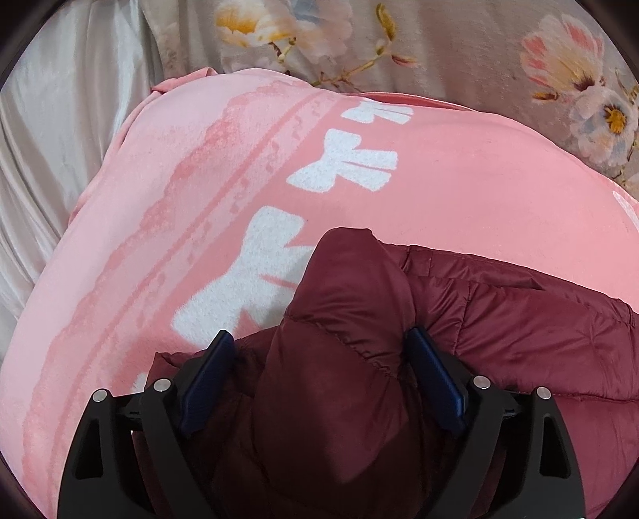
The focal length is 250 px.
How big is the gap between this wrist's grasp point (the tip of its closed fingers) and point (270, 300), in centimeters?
3.4

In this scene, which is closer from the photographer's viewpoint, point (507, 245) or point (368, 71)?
point (507, 245)

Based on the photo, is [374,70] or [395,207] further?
[374,70]

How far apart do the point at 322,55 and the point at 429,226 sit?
0.381 meters

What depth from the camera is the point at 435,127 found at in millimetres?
265

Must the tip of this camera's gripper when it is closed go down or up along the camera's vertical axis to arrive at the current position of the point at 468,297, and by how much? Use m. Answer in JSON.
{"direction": "up", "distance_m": 0.020}

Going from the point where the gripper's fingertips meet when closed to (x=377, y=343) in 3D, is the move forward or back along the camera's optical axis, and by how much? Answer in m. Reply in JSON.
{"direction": "back", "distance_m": 0.031}

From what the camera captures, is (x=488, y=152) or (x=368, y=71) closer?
(x=488, y=152)

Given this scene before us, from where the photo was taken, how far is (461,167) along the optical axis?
0.729 feet

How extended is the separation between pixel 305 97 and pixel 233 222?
0.789 feet

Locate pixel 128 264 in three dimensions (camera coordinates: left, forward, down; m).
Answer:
(0.163, 0.163, -0.003)

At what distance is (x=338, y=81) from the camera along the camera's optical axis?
365 millimetres

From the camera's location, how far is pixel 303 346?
3.58 inches

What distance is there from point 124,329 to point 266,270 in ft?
0.362

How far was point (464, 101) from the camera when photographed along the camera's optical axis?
0.987 ft

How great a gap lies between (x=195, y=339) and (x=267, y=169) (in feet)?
0.553

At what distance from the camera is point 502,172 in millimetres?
214

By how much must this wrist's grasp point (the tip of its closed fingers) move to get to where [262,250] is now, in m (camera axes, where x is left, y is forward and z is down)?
(0.039, 0.032, -0.046)

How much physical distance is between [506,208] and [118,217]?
15.54 inches

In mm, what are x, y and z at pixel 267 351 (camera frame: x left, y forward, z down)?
(25, 109, 39)

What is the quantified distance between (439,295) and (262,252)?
0.366ft

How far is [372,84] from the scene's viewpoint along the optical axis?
1.132 ft

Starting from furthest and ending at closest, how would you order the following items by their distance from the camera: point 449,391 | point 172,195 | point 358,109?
1. point 358,109
2. point 172,195
3. point 449,391

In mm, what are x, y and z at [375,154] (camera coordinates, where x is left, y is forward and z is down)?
(-57, 238, -119)

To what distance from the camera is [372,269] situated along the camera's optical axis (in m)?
0.107

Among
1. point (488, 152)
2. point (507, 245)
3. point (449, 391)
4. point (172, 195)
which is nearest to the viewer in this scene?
point (449, 391)

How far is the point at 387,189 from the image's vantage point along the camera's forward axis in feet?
0.671
